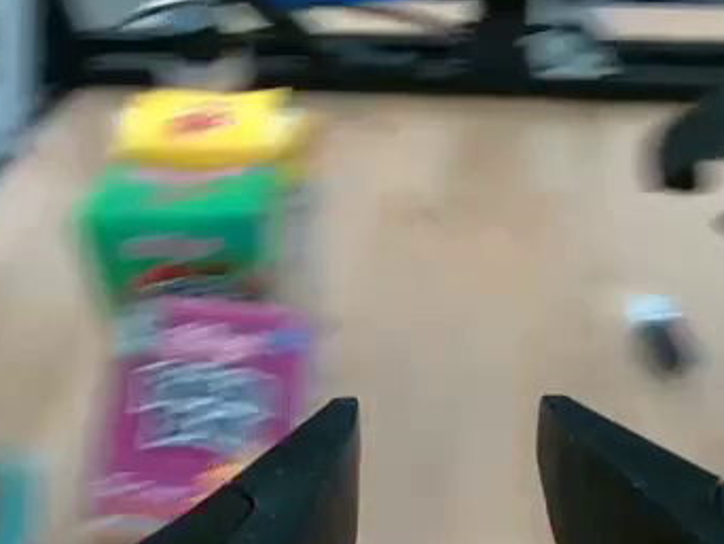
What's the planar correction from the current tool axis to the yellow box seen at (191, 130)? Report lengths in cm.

Go 9.1 cm to the left and 2.4 cm up.

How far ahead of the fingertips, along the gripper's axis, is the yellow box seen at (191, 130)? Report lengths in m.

Something like 0.202 m.

